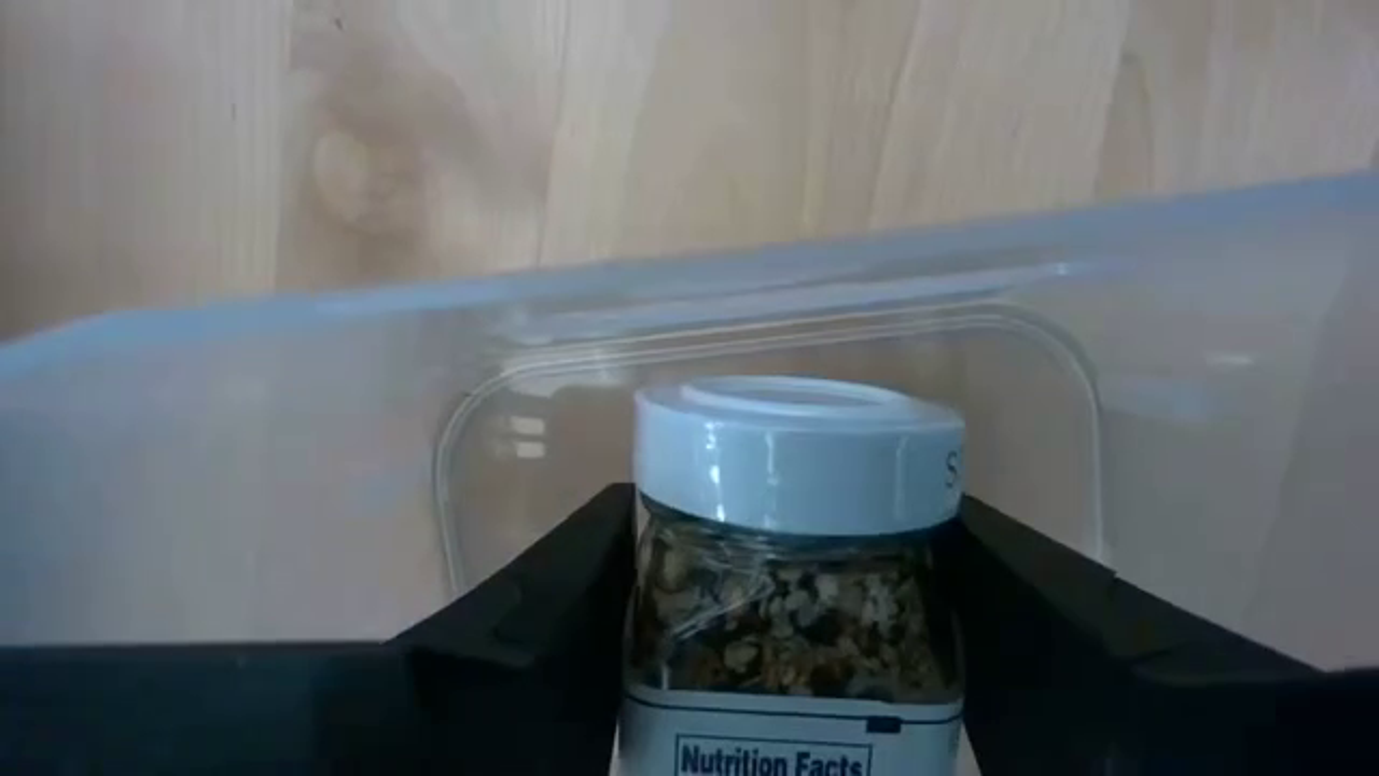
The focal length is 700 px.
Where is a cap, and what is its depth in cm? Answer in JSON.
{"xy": [796, 449], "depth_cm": 7.4}
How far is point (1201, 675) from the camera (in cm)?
5.5
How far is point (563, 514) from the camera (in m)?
0.13
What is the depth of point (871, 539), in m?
0.08
